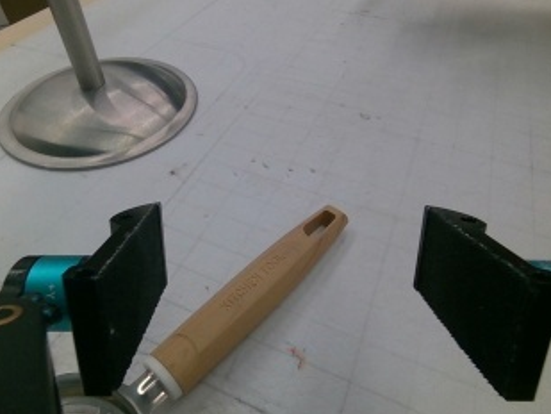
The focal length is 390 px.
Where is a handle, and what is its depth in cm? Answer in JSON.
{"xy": [259, 286], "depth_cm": 17.1}
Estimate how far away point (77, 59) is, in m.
0.27
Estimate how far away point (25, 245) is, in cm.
20.8
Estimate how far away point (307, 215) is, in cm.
22.1
